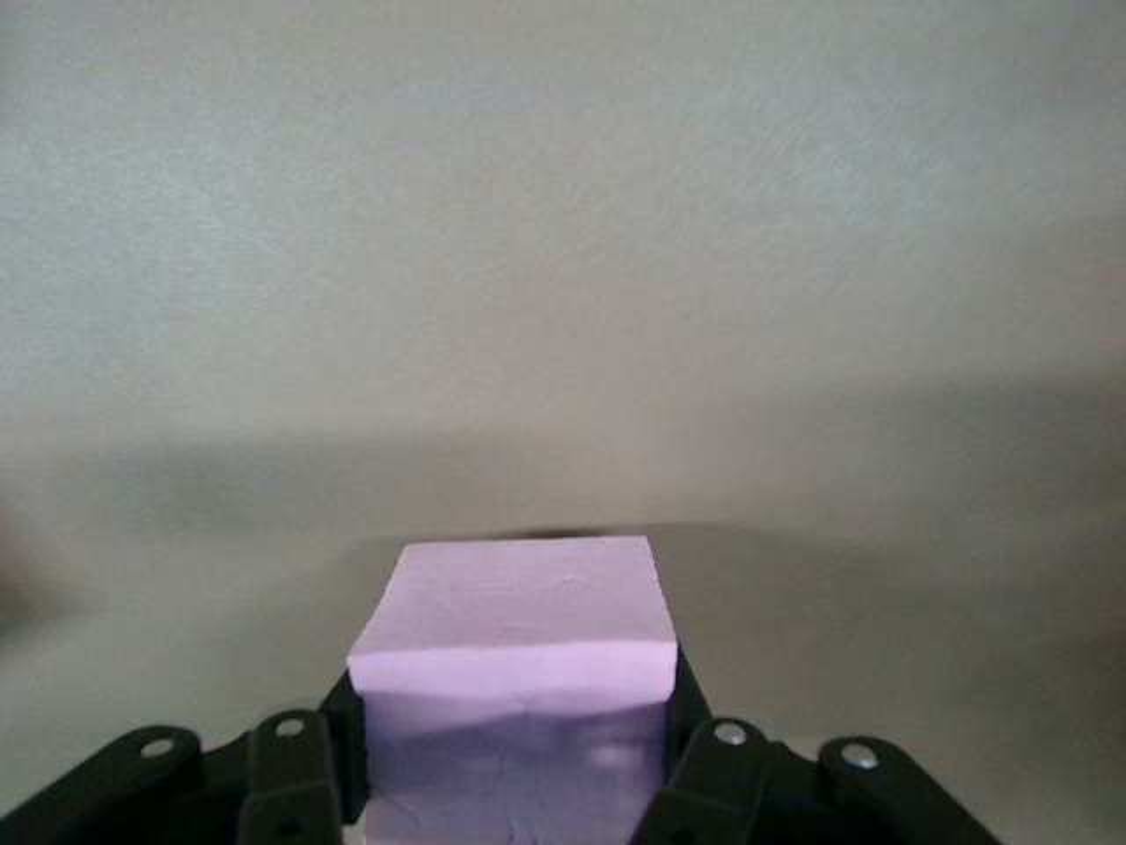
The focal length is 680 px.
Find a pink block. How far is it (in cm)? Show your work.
Location: (514, 661)
Endpoints: (358, 690), (671, 690)
Apparent size = 671 - 358 = 313 px
Real size: about 5.9 cm
Distance = focal length * real size / apparent size = 680 * 5.9 / 313 = 12.8 cm
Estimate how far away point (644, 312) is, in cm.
19.7
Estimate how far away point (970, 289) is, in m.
0.19
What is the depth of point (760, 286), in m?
0.19
